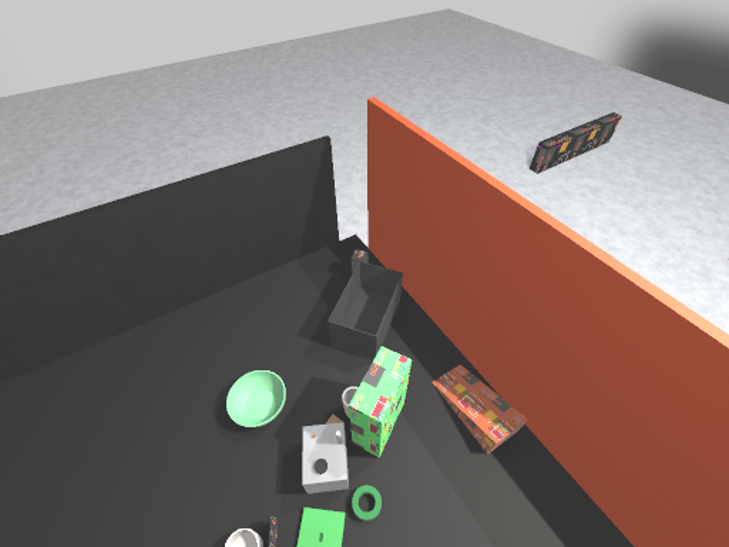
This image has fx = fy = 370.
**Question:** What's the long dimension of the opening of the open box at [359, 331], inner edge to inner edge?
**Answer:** 19cm.

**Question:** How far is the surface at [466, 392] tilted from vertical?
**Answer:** 69°.

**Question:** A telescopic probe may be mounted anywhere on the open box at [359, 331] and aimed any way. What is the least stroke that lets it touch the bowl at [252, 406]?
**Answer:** 15cm.

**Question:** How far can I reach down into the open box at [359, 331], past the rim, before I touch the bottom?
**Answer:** 11cm.

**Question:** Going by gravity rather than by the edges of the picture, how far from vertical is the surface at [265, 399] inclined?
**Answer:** 88°.

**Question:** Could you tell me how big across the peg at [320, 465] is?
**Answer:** 2cm.

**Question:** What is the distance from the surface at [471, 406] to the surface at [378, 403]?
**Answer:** 26cm.

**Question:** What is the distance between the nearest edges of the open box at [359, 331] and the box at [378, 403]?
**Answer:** 7cm.

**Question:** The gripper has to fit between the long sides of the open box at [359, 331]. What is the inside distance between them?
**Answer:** 11cm.

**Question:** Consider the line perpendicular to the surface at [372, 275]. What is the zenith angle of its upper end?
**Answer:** 90°.

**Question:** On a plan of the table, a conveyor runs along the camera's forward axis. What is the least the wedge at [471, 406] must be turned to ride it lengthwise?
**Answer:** 31°.

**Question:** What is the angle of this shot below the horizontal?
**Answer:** 49°.

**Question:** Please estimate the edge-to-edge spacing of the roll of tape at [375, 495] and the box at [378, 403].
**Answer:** 6cm.

